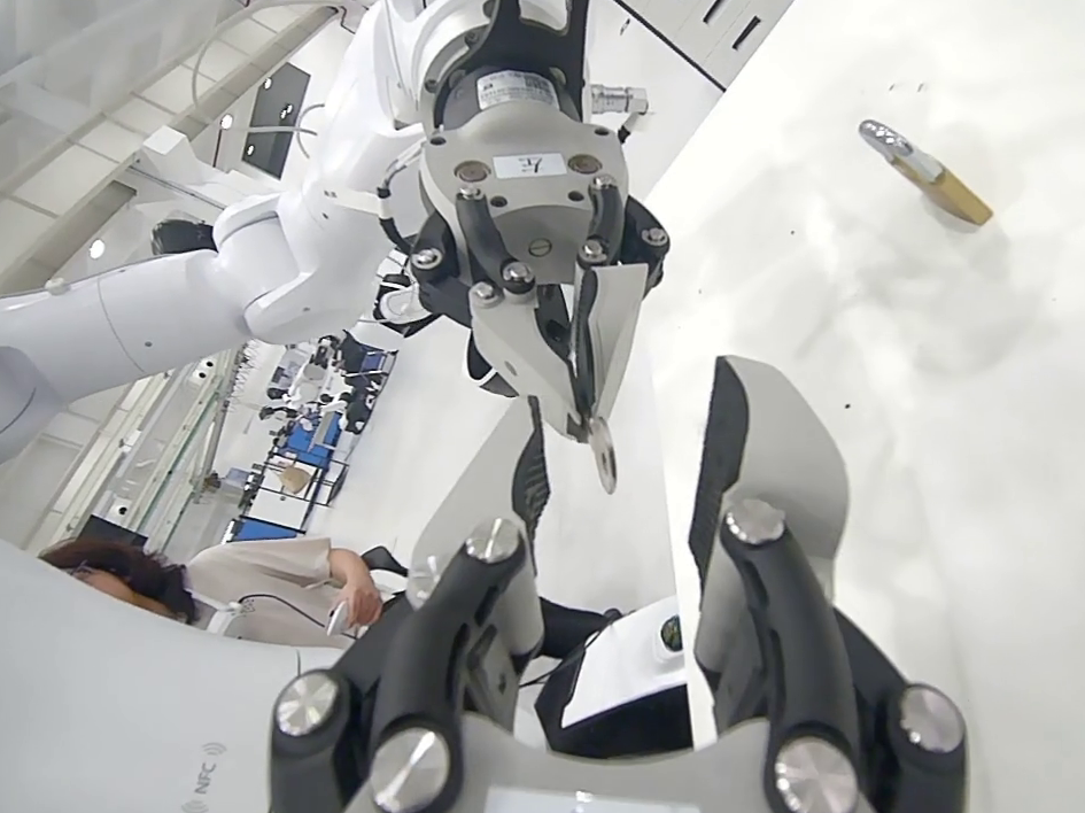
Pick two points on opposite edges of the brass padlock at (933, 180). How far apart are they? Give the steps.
Real span ≈ 6.9 cm
Edges: (866, 120), (983, 225)
Apparent span = sqrt((983 - 866)^2 + (225 - 120)^2) = 157 px
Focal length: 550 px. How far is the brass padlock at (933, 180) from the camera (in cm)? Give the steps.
Depth = focal length * real span / apparent span = 550 * 6.9 / 157 = 24.2 cm
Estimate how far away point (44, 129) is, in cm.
383.1
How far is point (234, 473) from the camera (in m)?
4.784
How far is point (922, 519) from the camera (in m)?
0.213
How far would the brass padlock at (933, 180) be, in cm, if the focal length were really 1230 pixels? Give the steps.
Depth = focal length * real span / apparent span = 1230 * 6.9 / 157 = 54.1 cm
